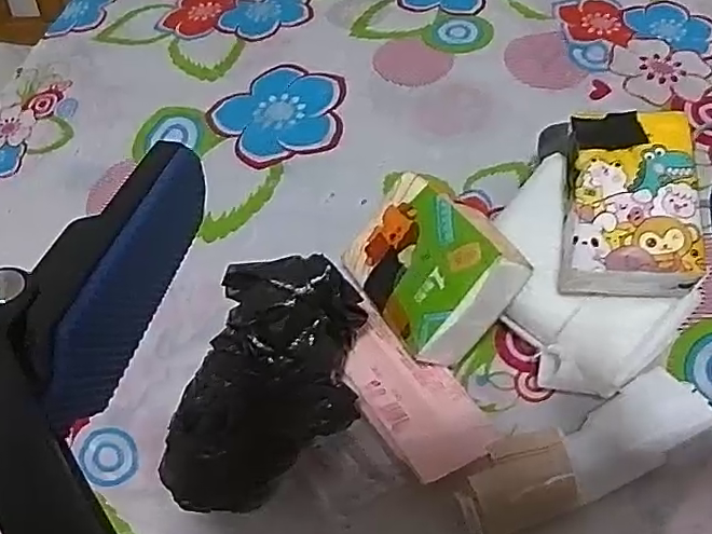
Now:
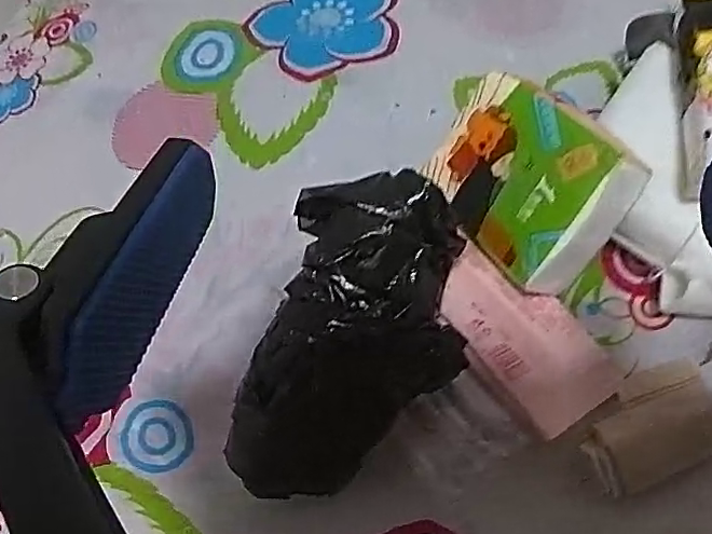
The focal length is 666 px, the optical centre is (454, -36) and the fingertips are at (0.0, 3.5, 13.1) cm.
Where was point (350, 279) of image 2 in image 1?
[261, 338]
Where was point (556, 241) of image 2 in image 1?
[443, 321]
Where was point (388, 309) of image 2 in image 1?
[290, 364]
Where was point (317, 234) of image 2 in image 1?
[239, 301]
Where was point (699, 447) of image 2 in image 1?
[559, 503]
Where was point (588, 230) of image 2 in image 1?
[471, 314]
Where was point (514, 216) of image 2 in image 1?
[411, 298]
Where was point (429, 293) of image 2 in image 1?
[328, 356]
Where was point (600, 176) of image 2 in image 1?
[481, 270]
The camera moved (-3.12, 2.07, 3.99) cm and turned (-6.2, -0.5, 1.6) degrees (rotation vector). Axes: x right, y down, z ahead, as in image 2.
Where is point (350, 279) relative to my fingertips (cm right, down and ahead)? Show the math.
Match in image 1: (261, 338)
Lens distortion: too large to triangulate
Estimated depth ≈ 15.9 cm
Right of the camera ≈ -2.7 cm
Down from the camera ≈ 8.2 cm
Offset = (right, down, depth) − fingertips = (-2.7, 8.2, 15.9) − (0.0, 3.5, 13.1) = (-2.7, 4.7, 2.8) cm
Would closing now pinch that exact spot? no
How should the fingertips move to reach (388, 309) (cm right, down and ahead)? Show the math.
Match in image 1: (290, 364)
Lens distortion: too large to triangulate
Estimated depth ≈ 15.8 cm
Right of the camera ≈ -1.7 cm
Down from the camera ≈ 9.1 cm
Offset = (right, down, depth) − fingertips = (-1.7, 9.1, 15.8) − (0.0, 3.5, 13.1) = (-1.7, 5.6, 2.7) cm
Would closing now pinch that exact spot? no
